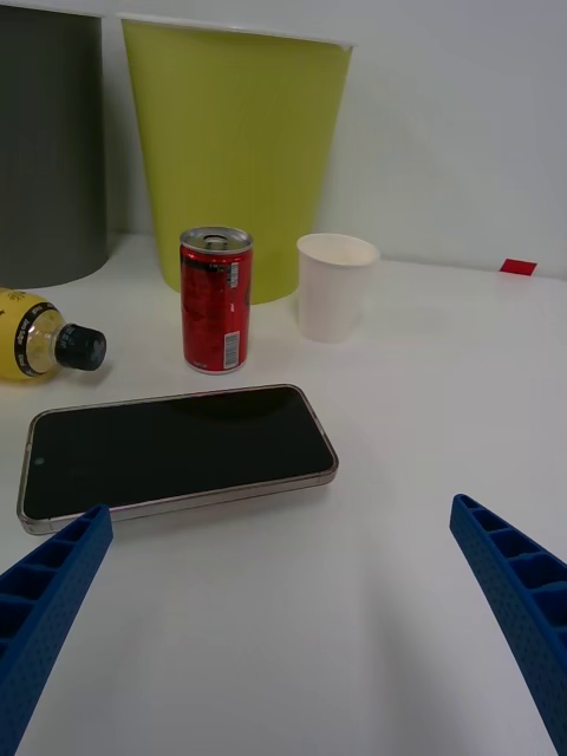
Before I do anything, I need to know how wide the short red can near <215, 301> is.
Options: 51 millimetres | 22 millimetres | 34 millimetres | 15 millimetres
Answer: 51 millimetres
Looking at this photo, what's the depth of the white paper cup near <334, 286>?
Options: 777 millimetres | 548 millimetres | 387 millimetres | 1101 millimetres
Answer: 387 millimetres
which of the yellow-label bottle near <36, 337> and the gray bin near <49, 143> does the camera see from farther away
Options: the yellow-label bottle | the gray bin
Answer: the gray bin
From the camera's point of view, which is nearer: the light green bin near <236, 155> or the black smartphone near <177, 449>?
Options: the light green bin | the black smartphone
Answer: the black smartphone
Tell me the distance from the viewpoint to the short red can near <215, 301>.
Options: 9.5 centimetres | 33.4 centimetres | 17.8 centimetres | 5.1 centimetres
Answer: 33.4 centimetres
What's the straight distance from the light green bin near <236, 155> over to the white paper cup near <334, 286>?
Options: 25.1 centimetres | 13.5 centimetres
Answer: 13.5 centimetres
